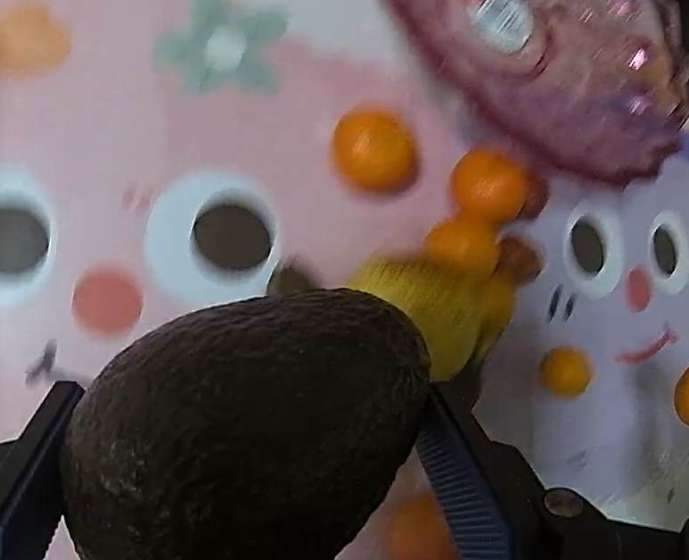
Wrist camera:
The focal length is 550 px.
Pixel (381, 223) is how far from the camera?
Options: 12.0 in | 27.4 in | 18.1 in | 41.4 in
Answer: 12.0 in
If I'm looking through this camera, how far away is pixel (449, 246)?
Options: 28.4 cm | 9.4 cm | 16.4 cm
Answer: 28.4 cm
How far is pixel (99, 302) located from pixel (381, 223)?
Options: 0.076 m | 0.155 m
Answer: 0.155 m
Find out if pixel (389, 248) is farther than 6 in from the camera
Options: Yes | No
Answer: Yes
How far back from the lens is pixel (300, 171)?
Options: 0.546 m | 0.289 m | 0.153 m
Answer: 0.289 m
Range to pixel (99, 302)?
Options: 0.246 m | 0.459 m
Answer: 0.246 m
